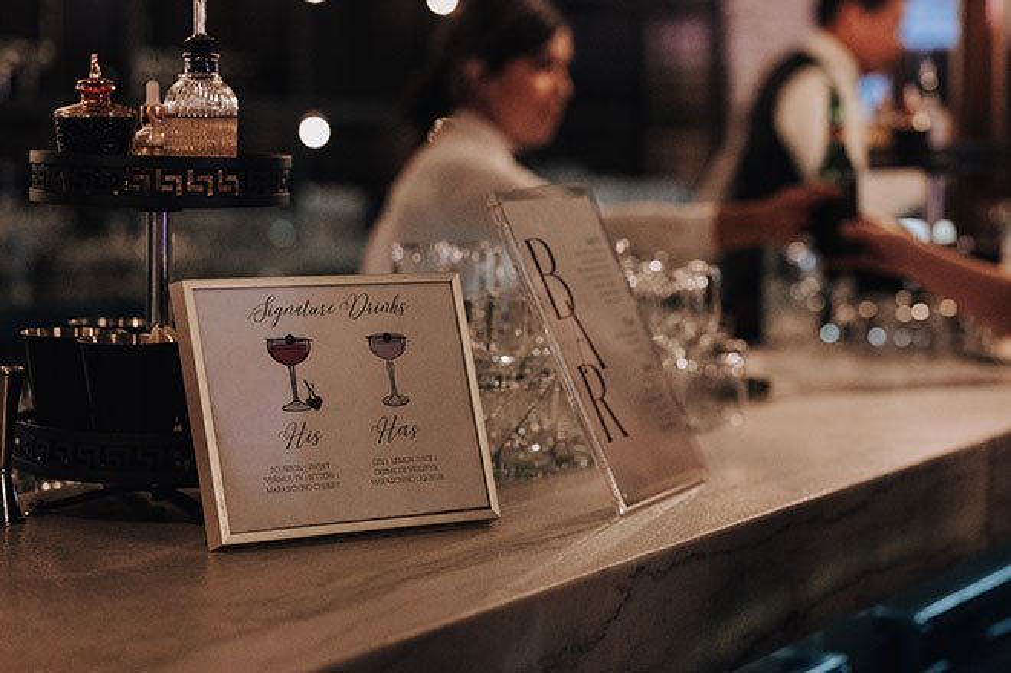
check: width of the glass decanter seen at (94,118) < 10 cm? Yes
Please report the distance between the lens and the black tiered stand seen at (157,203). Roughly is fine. 192 cm
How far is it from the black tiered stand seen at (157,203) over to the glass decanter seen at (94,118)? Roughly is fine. 10 cm
